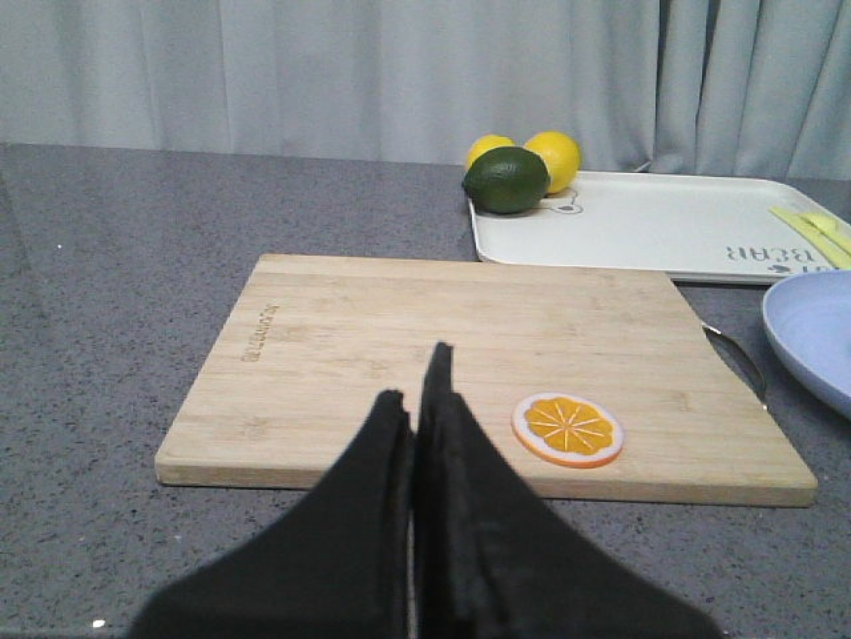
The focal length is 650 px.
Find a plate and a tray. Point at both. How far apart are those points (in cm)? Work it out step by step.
Plate: pixel (805, 306), depth ~ 49.8 cm
Tray: pixel (693, 226), depth ~ 67.0 cm
Gap across the image ~ 7.8 cm
Depth gap = 67.0 - 49.8 = 17.2 cm
Total distance = sqrt(gap across the image**2 + depth gap**2) = sqrt(7.8**2 + 17.2**2) = 18.9 cm
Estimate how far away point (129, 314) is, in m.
0.469
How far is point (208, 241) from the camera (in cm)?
58.7
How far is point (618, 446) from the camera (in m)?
0.337
